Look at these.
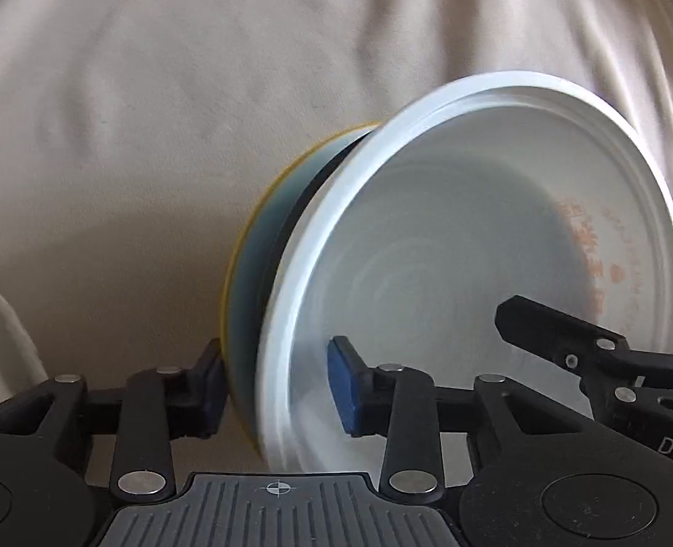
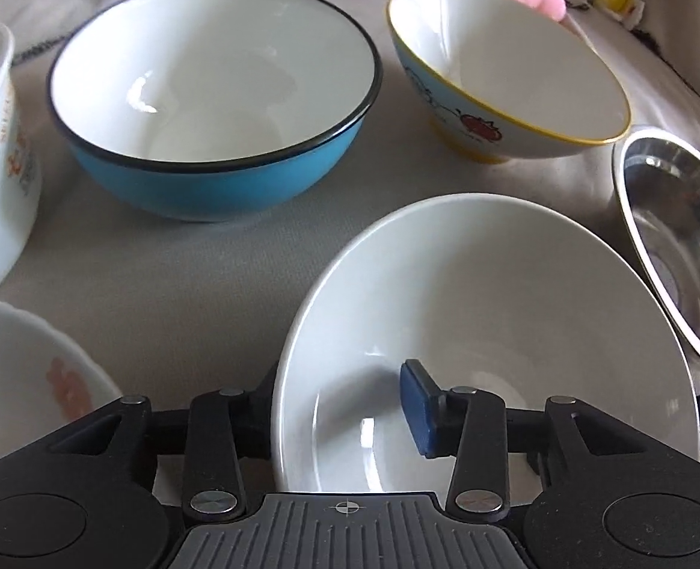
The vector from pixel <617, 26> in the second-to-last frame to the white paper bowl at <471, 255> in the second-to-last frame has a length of 12.2 in.
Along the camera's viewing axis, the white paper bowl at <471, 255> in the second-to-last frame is 6.1 in out.
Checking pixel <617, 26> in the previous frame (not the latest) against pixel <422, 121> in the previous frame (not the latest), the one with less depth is pixel <422, 121> in the previous frame (not the latest).
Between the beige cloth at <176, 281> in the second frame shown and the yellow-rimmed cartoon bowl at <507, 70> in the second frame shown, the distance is 10.3 in.
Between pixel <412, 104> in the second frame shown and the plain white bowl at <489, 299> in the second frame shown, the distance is 7.4 in.
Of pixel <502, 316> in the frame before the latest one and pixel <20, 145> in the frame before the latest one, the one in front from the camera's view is pixel <502, 316> in the frame before the latest one.
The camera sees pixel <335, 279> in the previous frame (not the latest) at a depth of 5.8 in.
